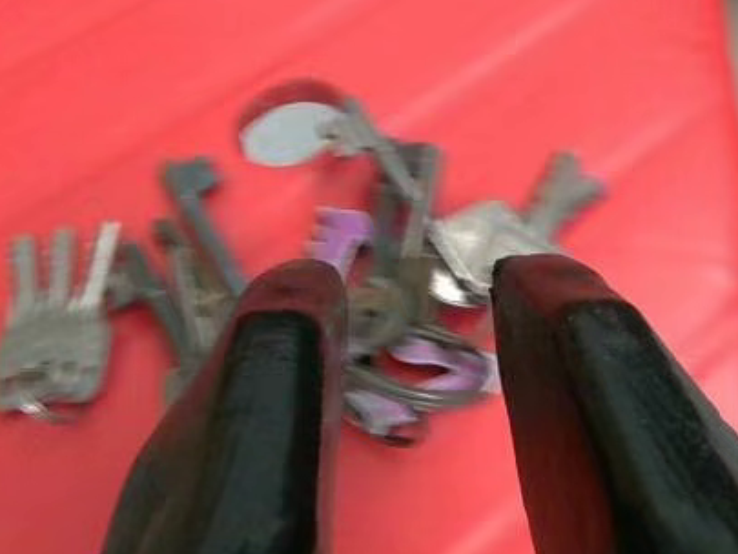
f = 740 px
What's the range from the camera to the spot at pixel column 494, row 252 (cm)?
17.6 centimetres

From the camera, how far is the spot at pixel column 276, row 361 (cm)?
6.7 centimetres

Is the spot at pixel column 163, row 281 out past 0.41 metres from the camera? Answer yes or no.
no

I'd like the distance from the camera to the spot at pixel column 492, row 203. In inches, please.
7.2 inches

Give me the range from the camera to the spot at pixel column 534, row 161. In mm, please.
190 millimetres

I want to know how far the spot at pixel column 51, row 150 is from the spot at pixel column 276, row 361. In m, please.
0.164 metres

